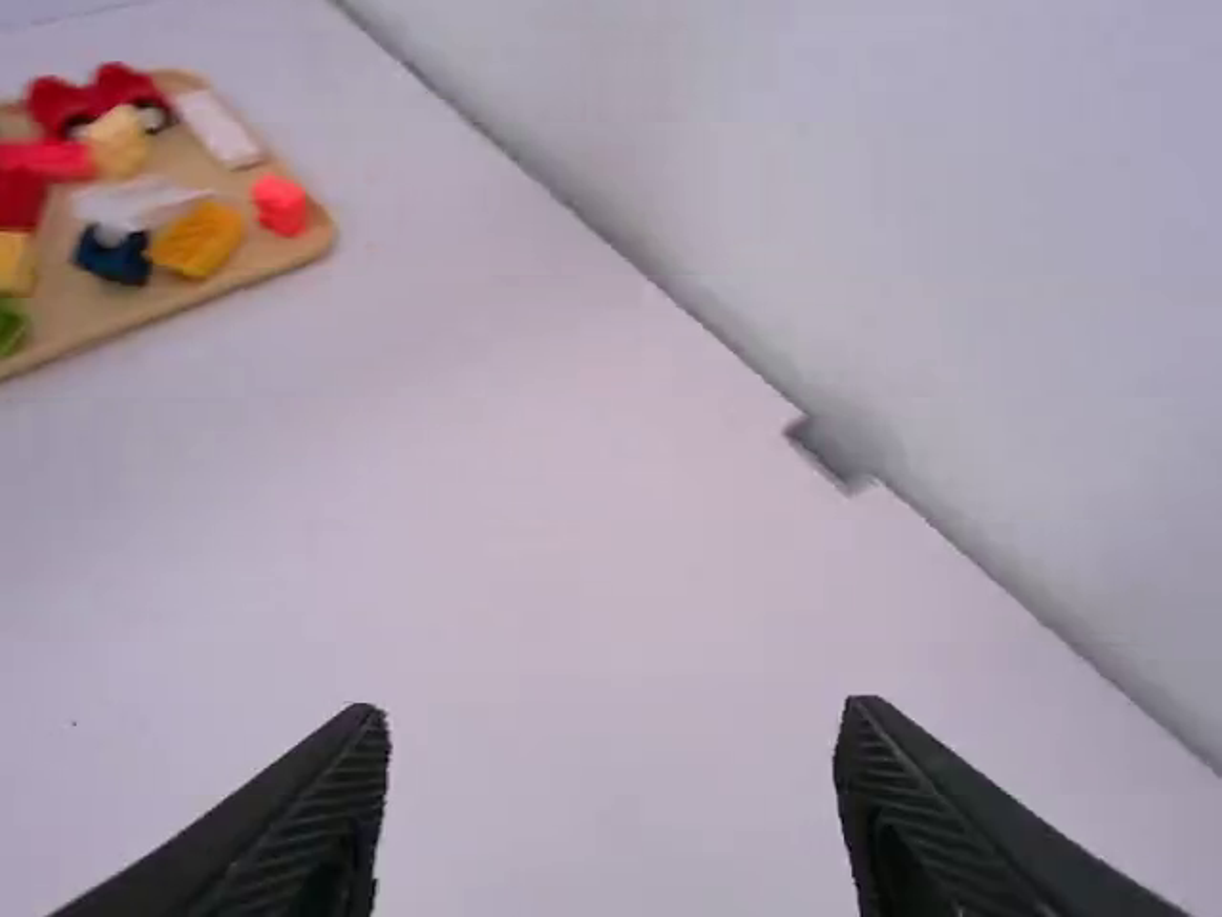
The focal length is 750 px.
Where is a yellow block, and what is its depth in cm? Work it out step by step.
Pixel: (193, 247)
Edge pixels: (167, 266), (239, 212)
Size in pixels = √((239 − 167)² + (266 − 212)²) = 90 px
Physical size ≈ 6.5 cm
Depth = focal length × physical size ÷ size in pixels = 750 × 6.5 ÷ 90 = 54.2 cm
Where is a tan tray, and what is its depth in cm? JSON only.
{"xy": [79, 310], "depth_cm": 49.3}
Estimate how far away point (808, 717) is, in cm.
42.4
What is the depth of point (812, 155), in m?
0.47
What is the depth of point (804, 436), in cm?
55.7
